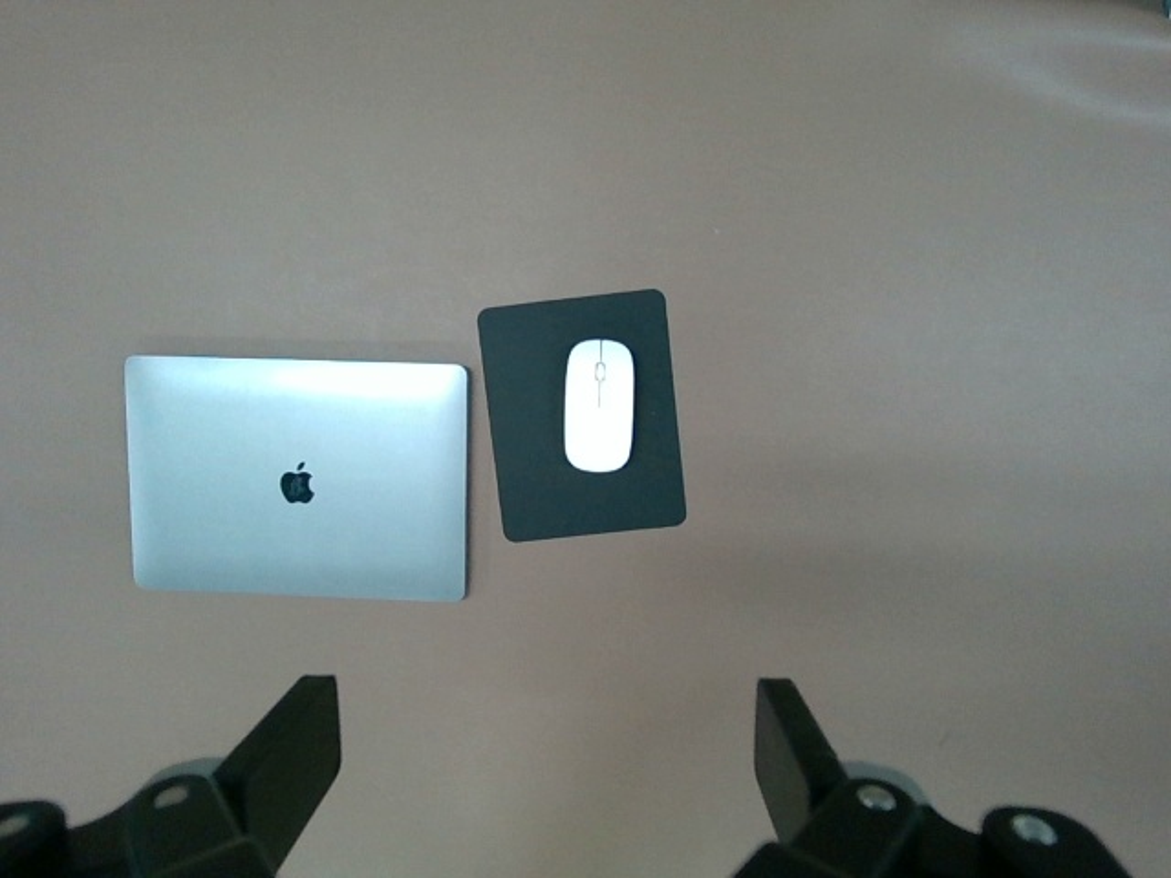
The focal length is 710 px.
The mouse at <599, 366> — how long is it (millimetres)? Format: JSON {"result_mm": 114}
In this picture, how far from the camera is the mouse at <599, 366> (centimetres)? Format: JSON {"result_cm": 60.2}
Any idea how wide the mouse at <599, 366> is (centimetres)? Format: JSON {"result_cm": 5.9}
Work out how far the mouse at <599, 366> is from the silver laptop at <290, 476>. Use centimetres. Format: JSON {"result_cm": 29.1}
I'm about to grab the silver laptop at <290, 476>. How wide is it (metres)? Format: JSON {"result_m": 0.210}
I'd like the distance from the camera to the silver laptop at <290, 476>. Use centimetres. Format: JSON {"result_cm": 62.7}
